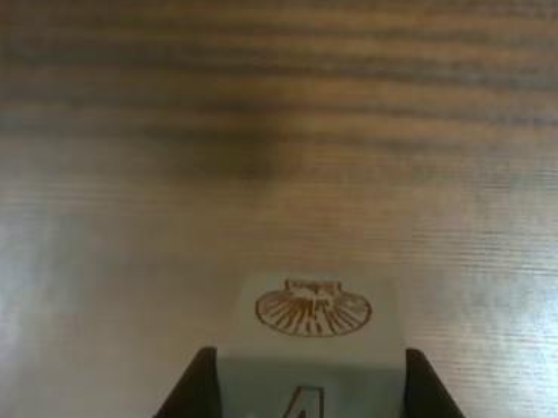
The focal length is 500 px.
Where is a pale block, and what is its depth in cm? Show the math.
Pixel: (312, 354)
Opposite edges: (218, 372), (405, 372)
Apparent size = 405 − 218 = 187 px
True size ≈ 2.8 cm
Depth = focal length × true size / apparent size = 500 × 2.8 / 187 = 7.5 cm
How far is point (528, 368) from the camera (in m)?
0.163
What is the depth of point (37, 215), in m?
0.163
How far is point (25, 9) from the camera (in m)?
0.143
